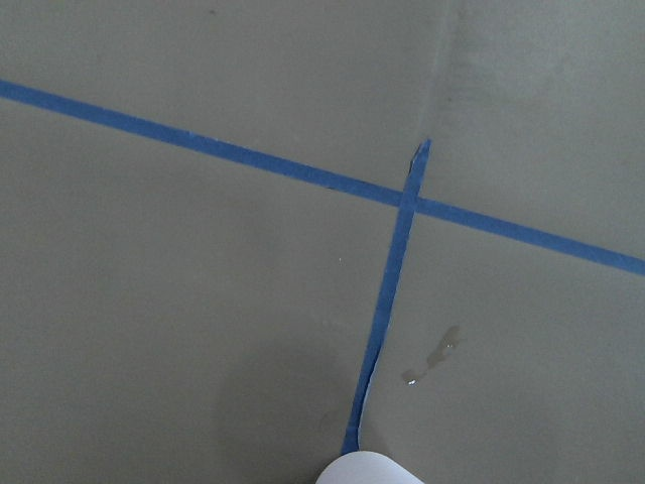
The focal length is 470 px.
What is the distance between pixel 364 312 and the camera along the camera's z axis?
10.72 inches

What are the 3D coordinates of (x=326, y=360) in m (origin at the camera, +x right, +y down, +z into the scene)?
(0.002, 0.066, 0.267)

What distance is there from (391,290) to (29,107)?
22.8cm

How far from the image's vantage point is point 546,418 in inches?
11.04

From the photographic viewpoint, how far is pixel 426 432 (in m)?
0.27

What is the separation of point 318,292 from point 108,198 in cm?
12.9

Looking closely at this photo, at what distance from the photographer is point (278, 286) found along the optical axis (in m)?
0.27

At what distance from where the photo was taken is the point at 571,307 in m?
0.29

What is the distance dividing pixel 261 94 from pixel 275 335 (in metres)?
0.14

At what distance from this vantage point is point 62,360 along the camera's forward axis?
0.25m

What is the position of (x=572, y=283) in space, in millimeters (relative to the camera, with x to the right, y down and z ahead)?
(155, 24, 290)

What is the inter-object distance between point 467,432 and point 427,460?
0.093ft

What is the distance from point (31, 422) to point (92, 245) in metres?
0.10

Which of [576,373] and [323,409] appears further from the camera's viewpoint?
[576,373]

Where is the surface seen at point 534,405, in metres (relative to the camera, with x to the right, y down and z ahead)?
(0.127, 0.096, 0.280)

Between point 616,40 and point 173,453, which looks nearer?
point 173,453

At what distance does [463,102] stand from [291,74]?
0.11 m

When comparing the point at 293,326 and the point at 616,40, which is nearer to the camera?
the point at 293,326

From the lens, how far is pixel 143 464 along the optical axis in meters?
0.25

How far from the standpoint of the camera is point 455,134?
28.9cm

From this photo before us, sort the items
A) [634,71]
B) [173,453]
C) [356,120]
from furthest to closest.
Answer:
1. [634,71]
2. [356,120]
3. [173,453]

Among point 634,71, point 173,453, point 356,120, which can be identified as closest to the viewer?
point 173,453

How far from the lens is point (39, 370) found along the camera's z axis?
0.25 meters
